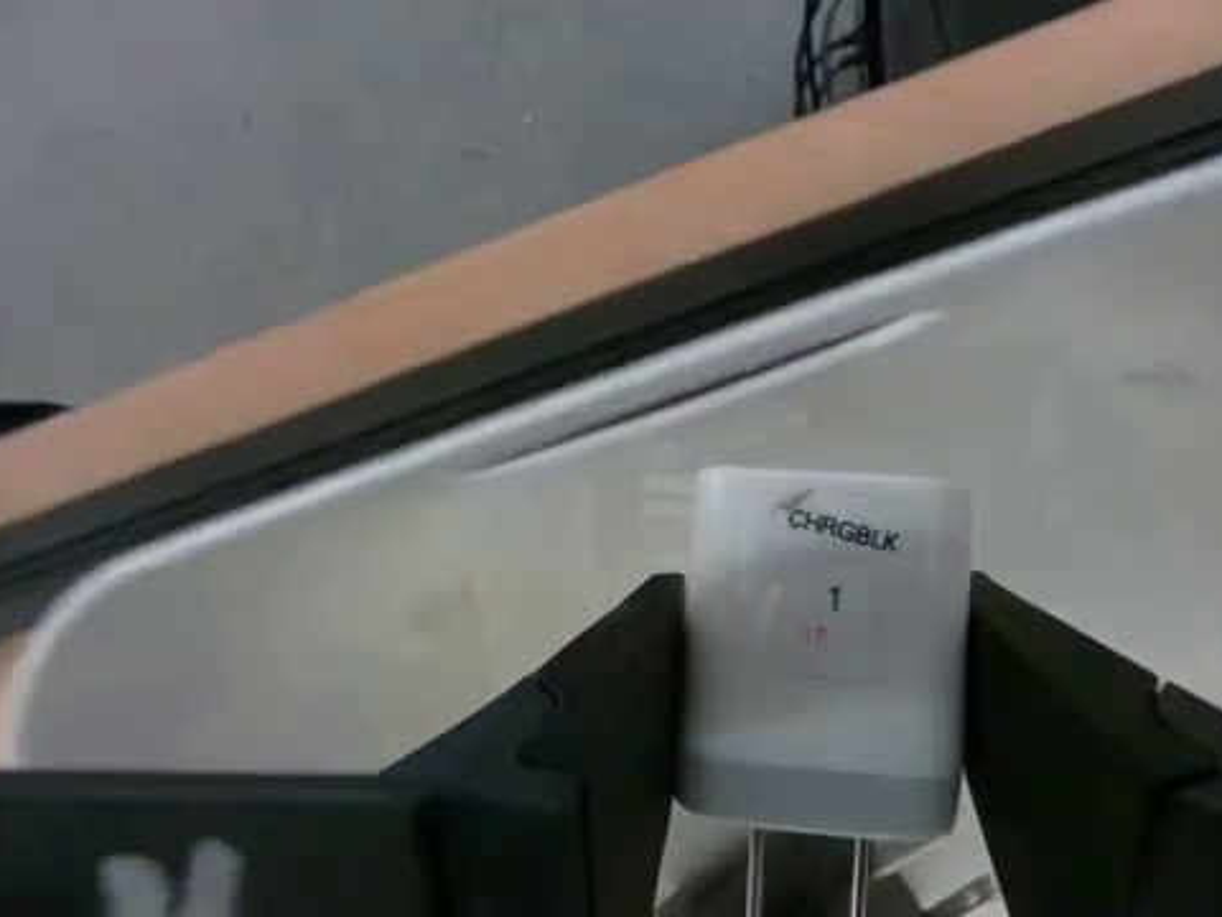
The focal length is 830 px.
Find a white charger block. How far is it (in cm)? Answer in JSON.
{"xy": [821, 648], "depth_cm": 8.4}
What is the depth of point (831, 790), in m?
0.083
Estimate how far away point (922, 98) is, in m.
0.132
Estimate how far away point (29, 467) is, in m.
0.162
